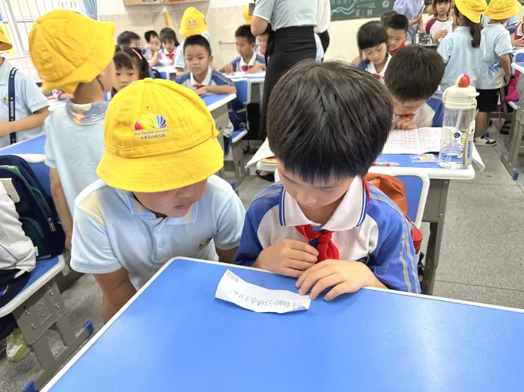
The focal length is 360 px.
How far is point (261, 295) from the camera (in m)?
0.654
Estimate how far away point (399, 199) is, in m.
1.017
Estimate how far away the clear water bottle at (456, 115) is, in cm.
126.8
